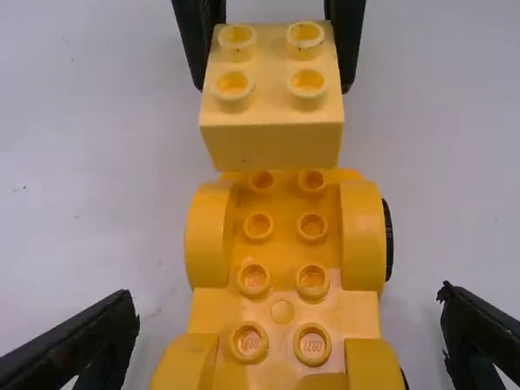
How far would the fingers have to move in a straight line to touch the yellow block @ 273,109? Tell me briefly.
The distance from the fingertips to the yellow block @ 273,109 is 54 mm.

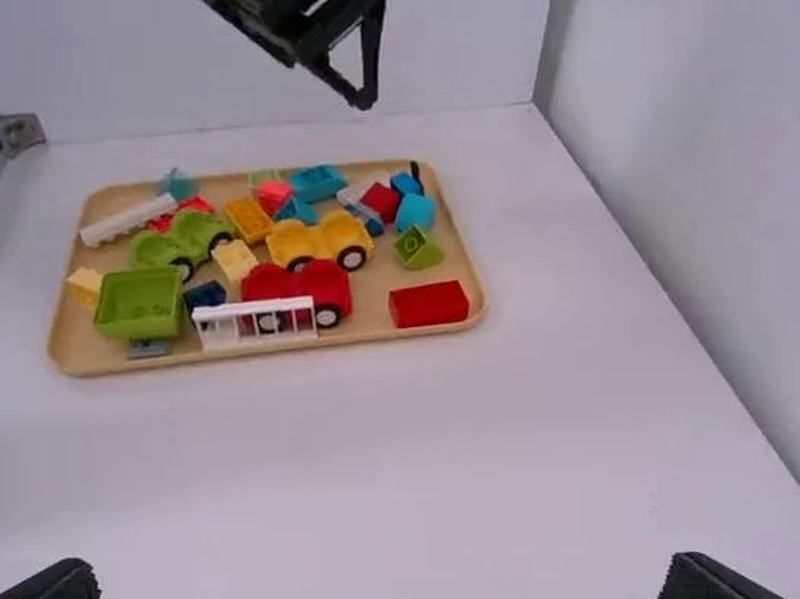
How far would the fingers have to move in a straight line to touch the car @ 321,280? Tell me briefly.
The distance from the fingertips to the car @ 321,280 is 445 mm.

